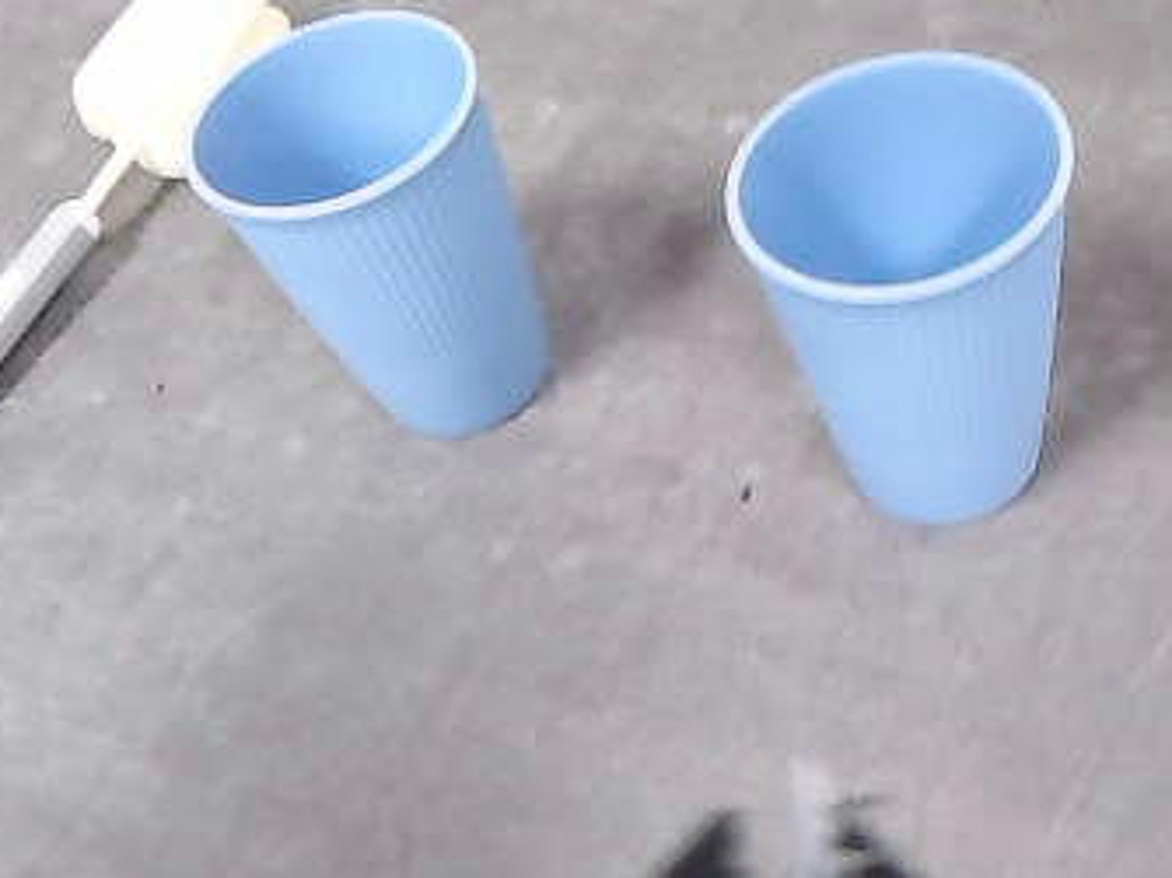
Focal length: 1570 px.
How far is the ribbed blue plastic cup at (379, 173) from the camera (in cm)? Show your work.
Physical size: about 12.0 cm
Edge pixels: (271, 46), (548, 371)
Size in pixels = sqrt((548 - 271)^2 + (371 - 46)^2) = 427 px
Distance = focal length * physical size / size in pixels = 1570 * 12.0 / 427 = 44.1 cm
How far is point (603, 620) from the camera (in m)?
0.44
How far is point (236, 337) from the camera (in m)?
0.54
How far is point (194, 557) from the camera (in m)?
0.49
